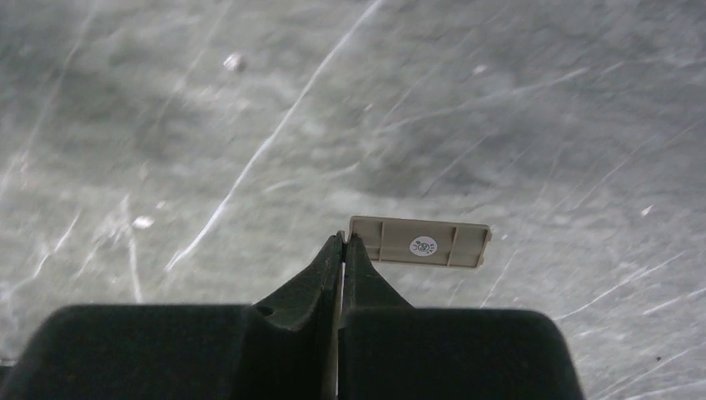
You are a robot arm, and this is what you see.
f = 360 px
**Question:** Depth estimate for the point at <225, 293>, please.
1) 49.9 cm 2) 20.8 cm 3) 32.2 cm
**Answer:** 2)

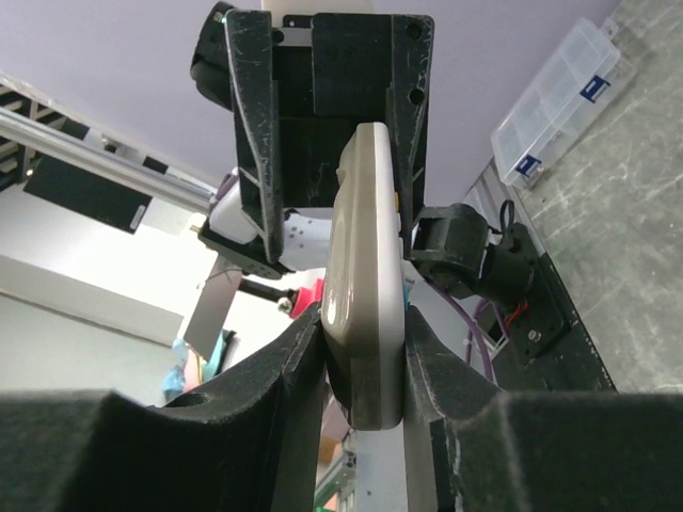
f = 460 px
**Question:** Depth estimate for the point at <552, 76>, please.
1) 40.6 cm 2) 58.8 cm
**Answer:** 2)

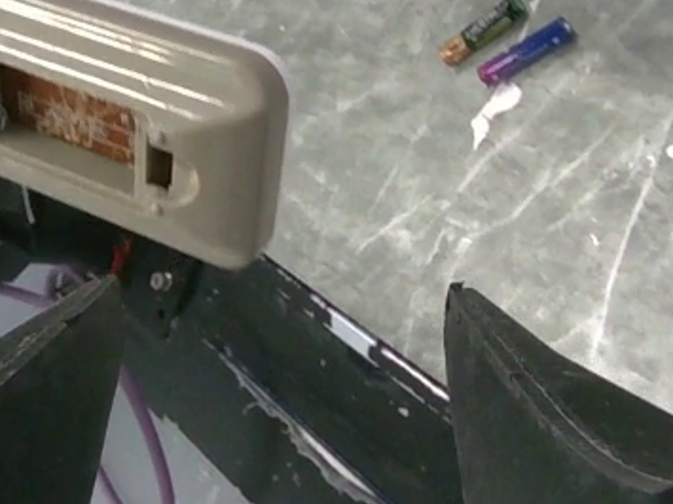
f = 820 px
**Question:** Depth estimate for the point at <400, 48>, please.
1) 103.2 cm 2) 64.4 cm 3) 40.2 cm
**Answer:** 3)

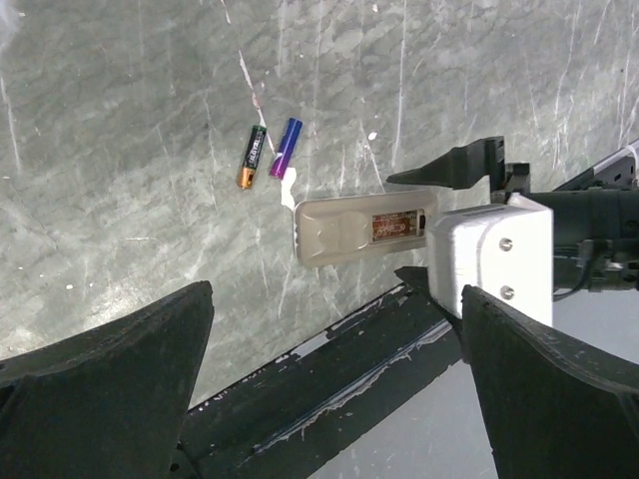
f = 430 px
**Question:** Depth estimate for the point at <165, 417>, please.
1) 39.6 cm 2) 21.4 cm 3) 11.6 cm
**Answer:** 3)

